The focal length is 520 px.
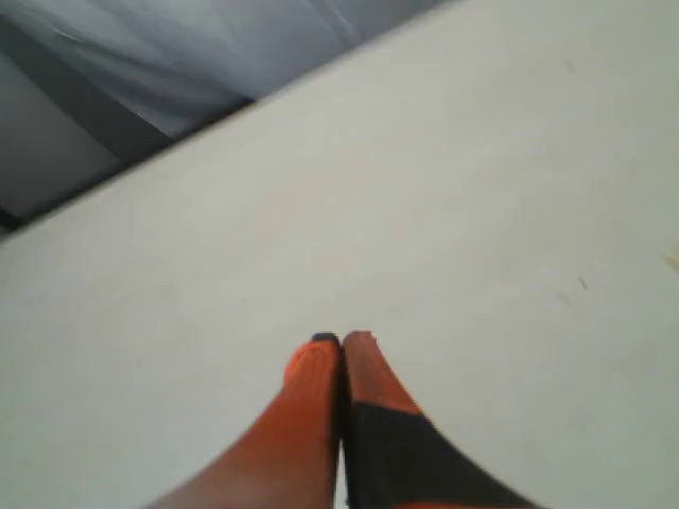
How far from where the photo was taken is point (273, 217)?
535mm

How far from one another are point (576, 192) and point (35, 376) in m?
0.540

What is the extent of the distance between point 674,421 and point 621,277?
3.94 inches

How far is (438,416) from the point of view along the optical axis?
367mm

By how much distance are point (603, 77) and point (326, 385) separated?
494 millimetres

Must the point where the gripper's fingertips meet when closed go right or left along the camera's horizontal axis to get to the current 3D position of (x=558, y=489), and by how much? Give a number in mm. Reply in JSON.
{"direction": "right", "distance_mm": 131}

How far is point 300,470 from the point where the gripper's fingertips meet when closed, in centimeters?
5.4

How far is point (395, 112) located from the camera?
1.841ft

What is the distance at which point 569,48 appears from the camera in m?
0.523

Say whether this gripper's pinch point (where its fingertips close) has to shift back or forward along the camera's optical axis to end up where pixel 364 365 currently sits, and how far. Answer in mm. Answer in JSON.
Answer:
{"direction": "back", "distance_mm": 21}

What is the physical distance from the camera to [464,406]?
36.3cm

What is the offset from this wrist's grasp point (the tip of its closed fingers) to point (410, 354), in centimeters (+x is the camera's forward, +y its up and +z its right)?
(27.9, -6.2, 5.3)

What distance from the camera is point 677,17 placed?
0.496 meters

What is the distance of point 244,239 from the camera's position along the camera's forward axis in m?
0.533

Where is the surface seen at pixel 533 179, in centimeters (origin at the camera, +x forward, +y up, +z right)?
(44.7, 4.4, 16.6)

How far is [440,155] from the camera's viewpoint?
50.1cm

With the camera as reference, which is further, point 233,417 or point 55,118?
point 55,118

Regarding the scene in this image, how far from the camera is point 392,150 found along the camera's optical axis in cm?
53.0

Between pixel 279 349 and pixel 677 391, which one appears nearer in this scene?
pixel 677 391

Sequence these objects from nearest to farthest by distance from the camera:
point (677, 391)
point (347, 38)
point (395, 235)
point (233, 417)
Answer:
point (677, 391), point (233, 417), point (395, 235), point (347, 38)

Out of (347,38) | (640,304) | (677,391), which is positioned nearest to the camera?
(677,391)

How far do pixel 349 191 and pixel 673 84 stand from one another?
11.68 inches

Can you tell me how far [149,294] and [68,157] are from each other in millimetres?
437

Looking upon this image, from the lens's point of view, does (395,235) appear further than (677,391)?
Yes

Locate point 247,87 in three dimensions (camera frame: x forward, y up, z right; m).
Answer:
(0.834, 0.229, -0.144)

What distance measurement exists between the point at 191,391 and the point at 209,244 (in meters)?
0.157

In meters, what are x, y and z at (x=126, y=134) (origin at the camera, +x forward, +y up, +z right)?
(0.935, 0.172, -0.375)
